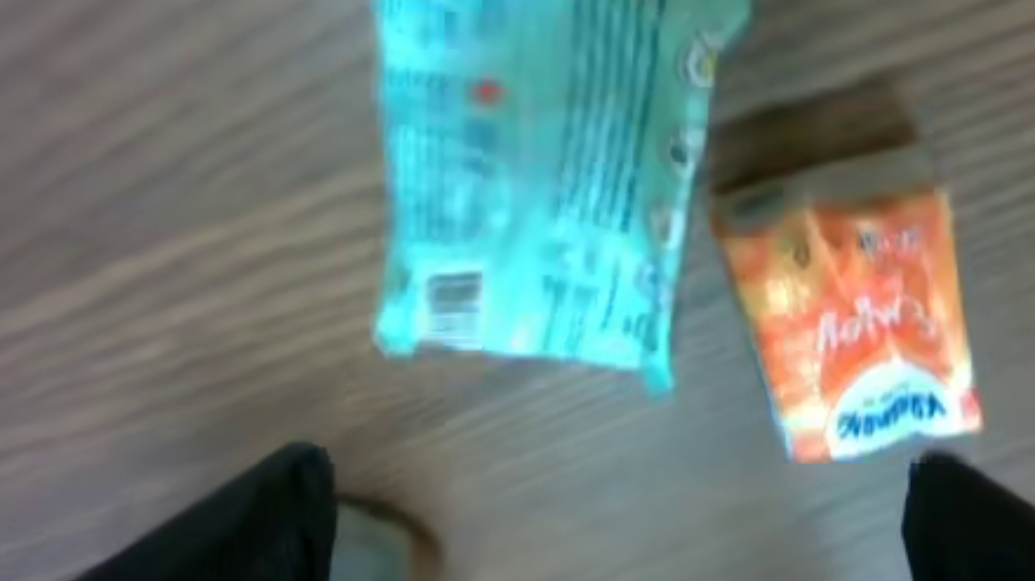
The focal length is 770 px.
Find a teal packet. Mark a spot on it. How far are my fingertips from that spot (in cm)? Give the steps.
Where the fingertips would meet: at (624, 486), depth ≈ 9.5 cm
Teal packet: at (551, 128), depth ≈ 15.5 cm
Ahead = object depth - fingertip depth = 15.5 - 9.5 = 6.0 cm
Right of the fingertips ≈ -1.5 cm
Down from the fingertips ≈ -5.1 cm
Total distance = sqrt(ahead^2 + right^2 + down^2) = sqrt(6.0^2 + (-1.5)^2 + (-5.1)^2) = 8.0 cm
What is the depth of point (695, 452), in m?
0.231
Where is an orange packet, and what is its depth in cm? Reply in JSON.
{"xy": [850, 325], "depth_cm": 18.0}
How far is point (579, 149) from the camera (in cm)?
15.8
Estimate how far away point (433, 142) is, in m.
0.157
